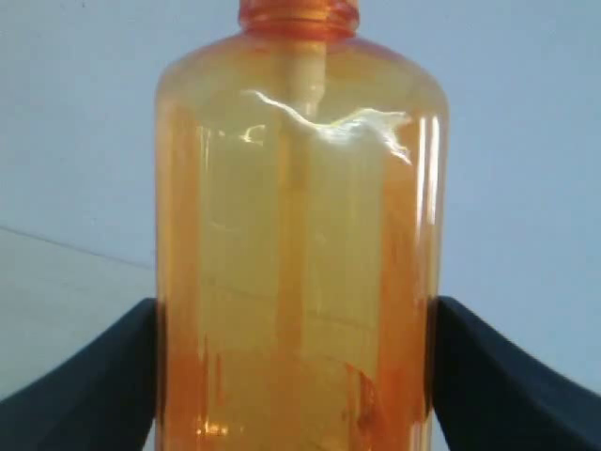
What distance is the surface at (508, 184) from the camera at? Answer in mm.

384 mm

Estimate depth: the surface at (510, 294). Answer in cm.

43.5 cm

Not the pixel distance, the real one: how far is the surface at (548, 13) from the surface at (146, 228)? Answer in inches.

15.8 in

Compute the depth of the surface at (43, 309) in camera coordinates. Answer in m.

0.443 m

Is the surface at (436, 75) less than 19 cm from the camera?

no

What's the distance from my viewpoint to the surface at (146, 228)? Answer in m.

0.489 m

